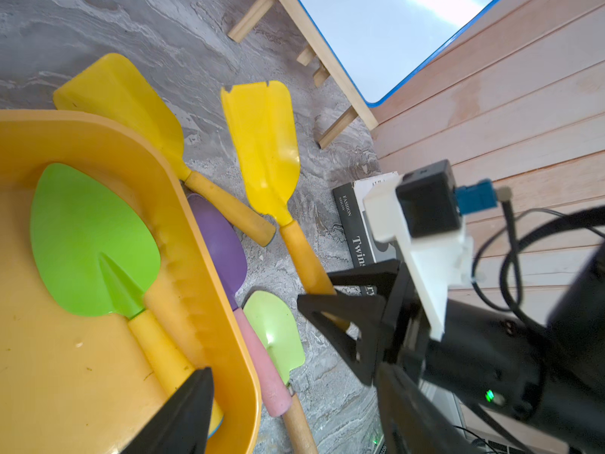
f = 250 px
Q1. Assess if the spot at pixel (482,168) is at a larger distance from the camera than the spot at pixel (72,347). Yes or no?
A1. Yes

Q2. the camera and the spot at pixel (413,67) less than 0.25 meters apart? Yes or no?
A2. No

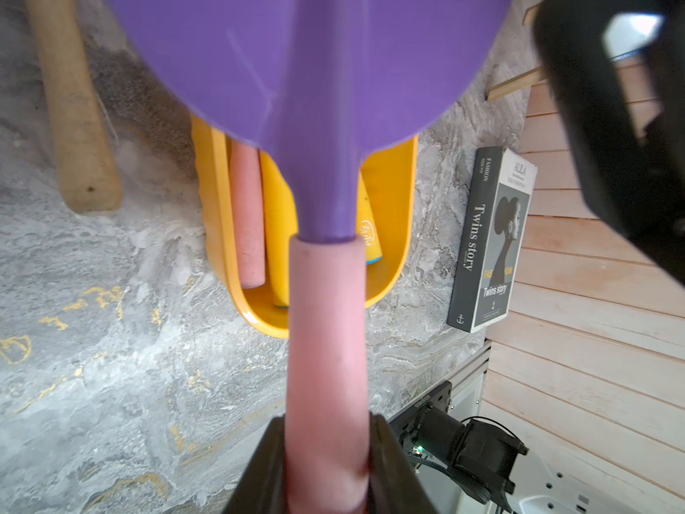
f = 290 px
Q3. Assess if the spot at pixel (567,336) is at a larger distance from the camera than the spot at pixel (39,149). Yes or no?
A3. Yes

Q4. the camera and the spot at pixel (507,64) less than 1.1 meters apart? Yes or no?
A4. Yes

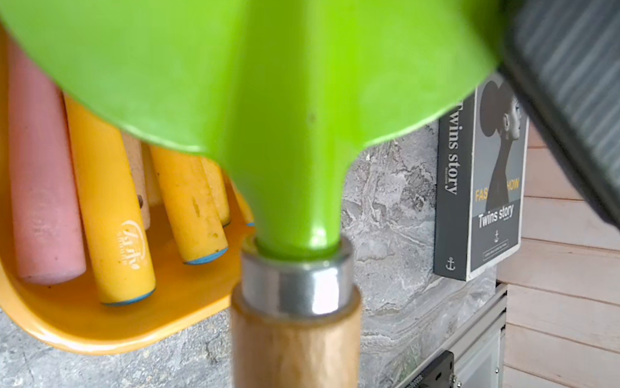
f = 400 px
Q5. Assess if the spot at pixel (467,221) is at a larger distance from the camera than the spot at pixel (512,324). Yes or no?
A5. No

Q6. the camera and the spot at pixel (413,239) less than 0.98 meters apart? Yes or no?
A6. Yes

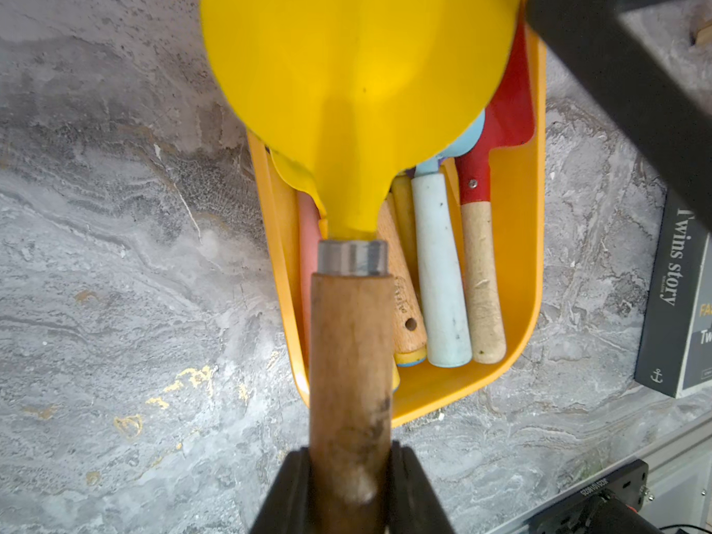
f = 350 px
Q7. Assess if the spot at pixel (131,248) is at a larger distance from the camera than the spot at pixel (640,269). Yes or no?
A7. No

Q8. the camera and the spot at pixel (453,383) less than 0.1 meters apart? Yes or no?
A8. No

